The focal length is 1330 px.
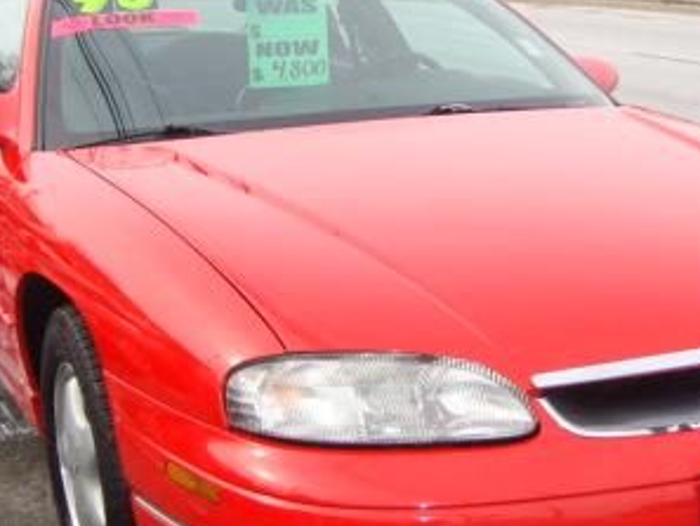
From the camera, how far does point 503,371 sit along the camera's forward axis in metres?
2.36

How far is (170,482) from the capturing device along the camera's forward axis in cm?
255

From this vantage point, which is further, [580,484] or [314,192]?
[314,192]

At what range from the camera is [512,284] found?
254 centimetres

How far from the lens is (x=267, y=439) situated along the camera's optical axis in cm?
238

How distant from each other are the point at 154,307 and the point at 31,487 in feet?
5.26

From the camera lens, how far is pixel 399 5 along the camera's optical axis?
13.6 ft

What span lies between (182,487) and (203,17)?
1706 millimetres

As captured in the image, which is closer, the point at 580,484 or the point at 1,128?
the point at 580,484

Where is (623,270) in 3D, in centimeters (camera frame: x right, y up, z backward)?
(54, -1, -260)

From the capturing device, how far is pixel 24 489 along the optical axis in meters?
3.97

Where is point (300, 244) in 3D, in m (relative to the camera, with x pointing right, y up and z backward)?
(-0.10, 0.04, -2.68)

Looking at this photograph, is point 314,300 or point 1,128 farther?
point 1,128

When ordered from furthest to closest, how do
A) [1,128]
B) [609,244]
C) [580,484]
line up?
[1,128] → [609,244] → [580,484]

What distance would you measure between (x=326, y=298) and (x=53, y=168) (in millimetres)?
1112

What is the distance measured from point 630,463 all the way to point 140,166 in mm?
1447

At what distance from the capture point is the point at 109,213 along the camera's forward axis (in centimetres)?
295

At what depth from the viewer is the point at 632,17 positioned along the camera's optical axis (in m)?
28.0

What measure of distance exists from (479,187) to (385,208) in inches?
10.6

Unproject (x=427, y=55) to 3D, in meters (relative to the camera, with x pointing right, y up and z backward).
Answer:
(0.24, 0.62, -4.02)

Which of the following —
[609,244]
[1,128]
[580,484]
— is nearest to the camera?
[580,484]

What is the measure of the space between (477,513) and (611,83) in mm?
2322

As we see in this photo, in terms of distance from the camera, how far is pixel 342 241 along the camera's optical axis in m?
2.69
